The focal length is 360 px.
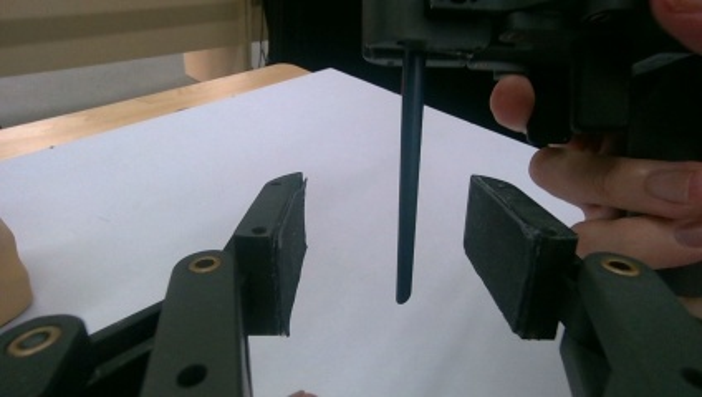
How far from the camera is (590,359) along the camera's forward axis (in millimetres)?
66

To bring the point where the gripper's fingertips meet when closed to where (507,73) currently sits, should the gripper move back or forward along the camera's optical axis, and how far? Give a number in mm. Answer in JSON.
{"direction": "forward", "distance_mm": 32}

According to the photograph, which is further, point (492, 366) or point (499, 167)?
point (499, 167)

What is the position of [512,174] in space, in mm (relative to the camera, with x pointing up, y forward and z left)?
(27, 398, -179)

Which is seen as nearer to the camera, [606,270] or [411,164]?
[606,270]

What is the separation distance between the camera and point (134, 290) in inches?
8.66

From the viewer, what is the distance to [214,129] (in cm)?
38.6

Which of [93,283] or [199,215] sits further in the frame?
[199,215]

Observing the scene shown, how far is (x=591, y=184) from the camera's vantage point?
0.13 metres

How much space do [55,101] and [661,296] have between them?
232.1 cm

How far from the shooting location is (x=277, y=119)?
0.42m

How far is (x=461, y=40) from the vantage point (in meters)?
0.10

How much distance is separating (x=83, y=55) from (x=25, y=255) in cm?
145.5

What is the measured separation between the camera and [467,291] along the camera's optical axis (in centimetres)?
25.7

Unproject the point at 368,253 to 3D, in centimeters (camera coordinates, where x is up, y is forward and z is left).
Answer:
(-4.2, 27.4, -1.3)

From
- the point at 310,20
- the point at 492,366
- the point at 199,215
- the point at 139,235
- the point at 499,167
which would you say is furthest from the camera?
the point at 310,20

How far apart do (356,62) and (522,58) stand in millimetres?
1275

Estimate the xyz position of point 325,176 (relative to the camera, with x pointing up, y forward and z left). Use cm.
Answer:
(2.1, 34.6, 2.4)

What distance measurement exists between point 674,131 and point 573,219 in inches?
9.70

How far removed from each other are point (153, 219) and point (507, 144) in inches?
15.71

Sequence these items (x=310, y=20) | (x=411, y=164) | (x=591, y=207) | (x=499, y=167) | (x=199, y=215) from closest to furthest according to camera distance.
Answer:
(x=411, y=164) < (x=591, y=207) < (x=199, y=215) < (x=499, y=167) < (x=310, y=20)

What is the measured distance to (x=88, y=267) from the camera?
228 millimetres

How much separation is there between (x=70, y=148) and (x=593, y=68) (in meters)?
0.39

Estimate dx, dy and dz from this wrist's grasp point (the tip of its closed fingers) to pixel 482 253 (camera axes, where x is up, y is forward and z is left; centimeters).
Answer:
(-1.3, -1.3, -2.7)

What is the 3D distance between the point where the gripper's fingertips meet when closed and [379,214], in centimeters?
20.3

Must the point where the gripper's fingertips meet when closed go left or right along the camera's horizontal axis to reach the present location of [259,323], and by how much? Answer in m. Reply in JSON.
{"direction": "left", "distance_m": 0.030}

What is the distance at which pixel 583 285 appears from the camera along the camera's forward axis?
6.8 cm
